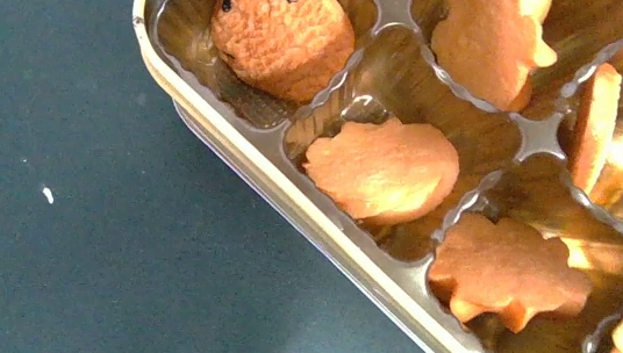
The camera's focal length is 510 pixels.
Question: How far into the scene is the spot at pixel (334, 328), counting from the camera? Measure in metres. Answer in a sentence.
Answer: The estimated depth of the spot at pixel (334, 328) from the camera is 0.161 metres.

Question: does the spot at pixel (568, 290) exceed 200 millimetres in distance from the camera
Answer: No

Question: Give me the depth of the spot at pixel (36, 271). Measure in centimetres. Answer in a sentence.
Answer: From the lens, the spot at pixel (36, 271) is about 15.3 centimetres away.

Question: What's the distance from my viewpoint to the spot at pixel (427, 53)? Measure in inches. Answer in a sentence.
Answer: The depth of the spot at pixel (427, 53) is 4.8 inches.

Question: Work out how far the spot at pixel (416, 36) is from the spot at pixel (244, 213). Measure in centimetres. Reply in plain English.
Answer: Straight-line distance, the spot at pixel (416, 36) to the spot at pixel (244, 213): 7.7 centimetres.

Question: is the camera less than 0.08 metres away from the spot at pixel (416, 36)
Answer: No

